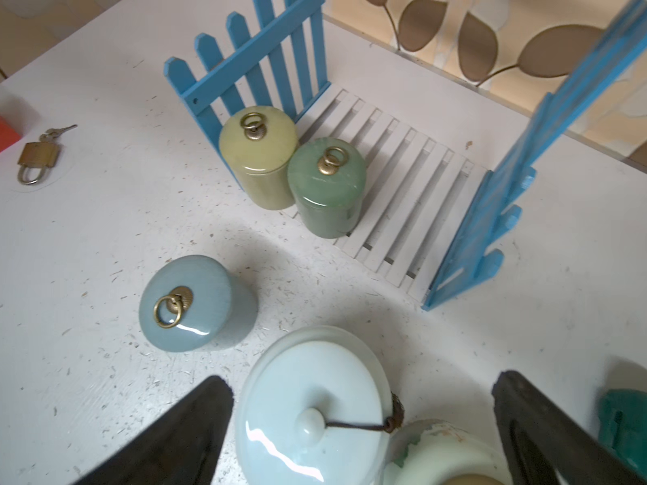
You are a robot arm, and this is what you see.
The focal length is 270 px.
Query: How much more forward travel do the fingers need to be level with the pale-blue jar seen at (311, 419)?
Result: The remaining forward travel before the fingers are even with the pale-blue jar seen at (311, 419) is 5.3 cm.
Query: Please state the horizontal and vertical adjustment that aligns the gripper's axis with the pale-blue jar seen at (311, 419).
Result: To center the pale-blue jar seen at (311, 419) on the tool axis, the gripper moves 3.3 cm left and 10.2 cm down.
